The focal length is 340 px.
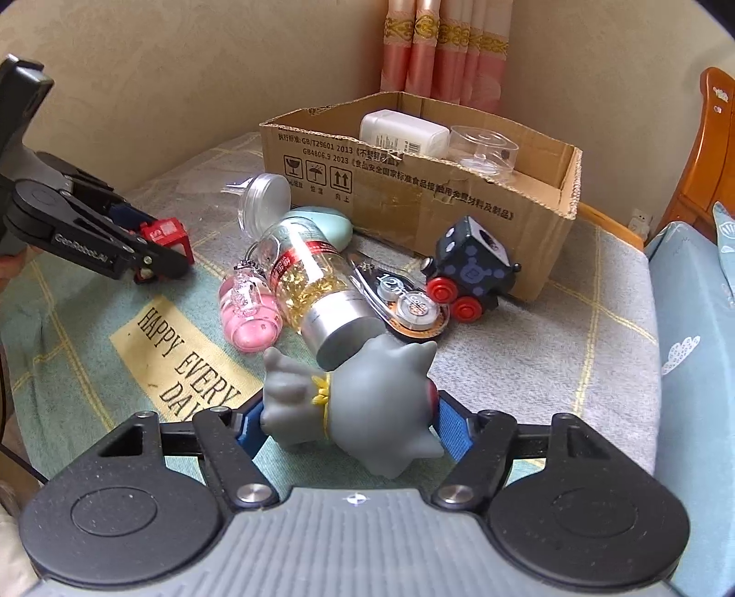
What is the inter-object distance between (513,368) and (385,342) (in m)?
0.11

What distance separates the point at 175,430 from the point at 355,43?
0.73 metres

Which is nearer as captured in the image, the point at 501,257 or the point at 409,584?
the point at 409,584

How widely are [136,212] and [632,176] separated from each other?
4.657 feet

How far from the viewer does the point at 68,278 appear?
0.743 ft

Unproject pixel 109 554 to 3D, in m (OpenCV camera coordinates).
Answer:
(-0.038, 0.037, 0.032)

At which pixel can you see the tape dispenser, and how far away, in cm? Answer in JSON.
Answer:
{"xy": [404, 306], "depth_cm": 20.7}

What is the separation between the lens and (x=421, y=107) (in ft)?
1.27

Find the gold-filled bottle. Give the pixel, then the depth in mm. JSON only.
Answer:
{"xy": [317, 287], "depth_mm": 172}

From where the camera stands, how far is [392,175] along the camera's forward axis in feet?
0.72

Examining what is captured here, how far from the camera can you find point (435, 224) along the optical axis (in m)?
0.23

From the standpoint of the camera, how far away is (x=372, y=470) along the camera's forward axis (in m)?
0.12

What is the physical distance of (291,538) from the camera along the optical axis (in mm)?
45

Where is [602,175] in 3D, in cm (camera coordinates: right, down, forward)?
(91.5, -52.3, 95.4)

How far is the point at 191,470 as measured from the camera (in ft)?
0.42

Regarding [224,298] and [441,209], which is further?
[441,209]

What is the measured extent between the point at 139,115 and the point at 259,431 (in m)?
0.41

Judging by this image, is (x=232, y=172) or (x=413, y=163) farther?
(x=232, y=172)

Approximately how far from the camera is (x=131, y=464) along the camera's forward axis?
0.06 meters
